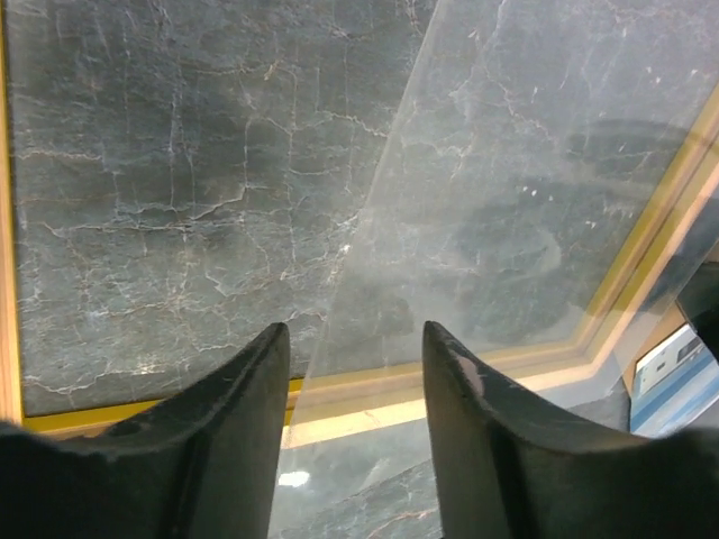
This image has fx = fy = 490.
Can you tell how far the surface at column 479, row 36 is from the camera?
~165 mm.
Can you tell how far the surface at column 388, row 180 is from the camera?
~179 mm.
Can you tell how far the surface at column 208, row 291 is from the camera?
~167 mm.
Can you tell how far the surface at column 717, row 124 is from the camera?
~249 mm.
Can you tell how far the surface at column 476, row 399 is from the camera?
~86 mm.
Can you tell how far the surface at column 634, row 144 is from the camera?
~240 mm.
